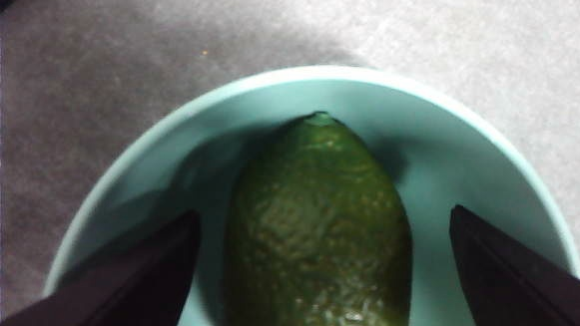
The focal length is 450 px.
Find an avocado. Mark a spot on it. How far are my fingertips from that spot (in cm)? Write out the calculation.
Where the fingertips would meet: pixel (330, 221), depth ≈ 12.3 cm
Avocado: pixel (317, 243), depth ≈ 10.0 cm
Ahead = object depth − fingertip depth = 10.0 − 12.3 = -2.3 cm
Right of the fingertips ≈ -0.3 cm
Down from the fingertips ≈ -0.1 cm
Distance = √(ahead² + right² + down²) = √((-2.3)² + (-0.3)² + (-0.1)²) = 2.3 cm
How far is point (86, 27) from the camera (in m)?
0.149
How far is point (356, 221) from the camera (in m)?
0.104
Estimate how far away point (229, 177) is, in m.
0.136
